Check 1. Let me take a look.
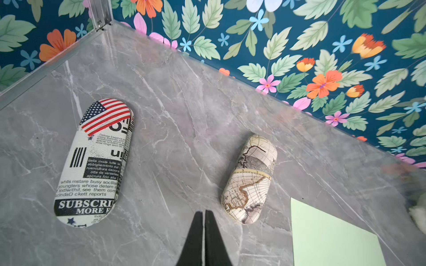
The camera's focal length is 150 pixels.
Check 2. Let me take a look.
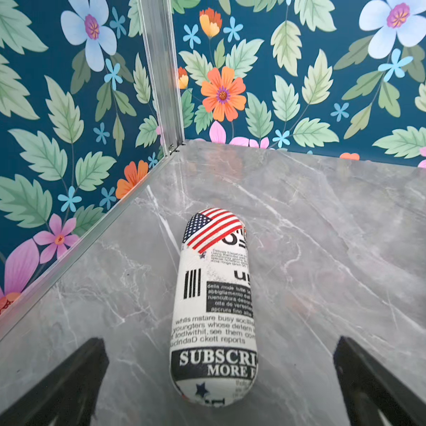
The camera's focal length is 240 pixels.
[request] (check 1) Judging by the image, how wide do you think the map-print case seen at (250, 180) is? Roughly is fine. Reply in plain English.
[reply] To grasp the map-print case seen at (250, 180), the gripper must open about 64 mm.
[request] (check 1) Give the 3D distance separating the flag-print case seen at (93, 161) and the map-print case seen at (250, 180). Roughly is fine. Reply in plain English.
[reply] distance from the flag-print case seen at (93, 161) to the map-print case seen at (250, 180) is roughly 219 mm
